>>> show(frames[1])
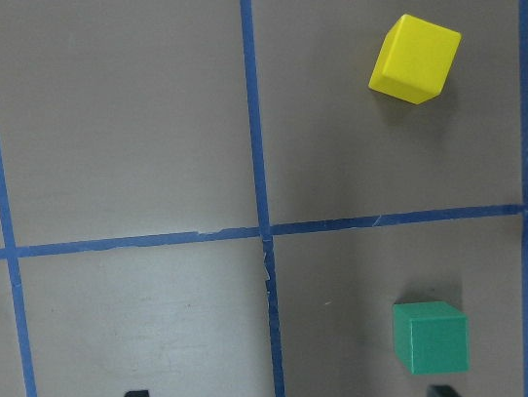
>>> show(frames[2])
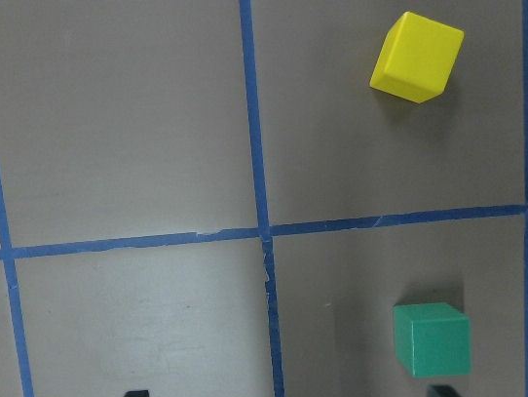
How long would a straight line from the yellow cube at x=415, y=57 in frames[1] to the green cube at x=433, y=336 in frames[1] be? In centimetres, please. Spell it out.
Twenty-two centimetres.
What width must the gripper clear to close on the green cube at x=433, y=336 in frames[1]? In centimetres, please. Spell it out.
Six centimetres.
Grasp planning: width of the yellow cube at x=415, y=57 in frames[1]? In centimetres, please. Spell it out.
Six centimetres.
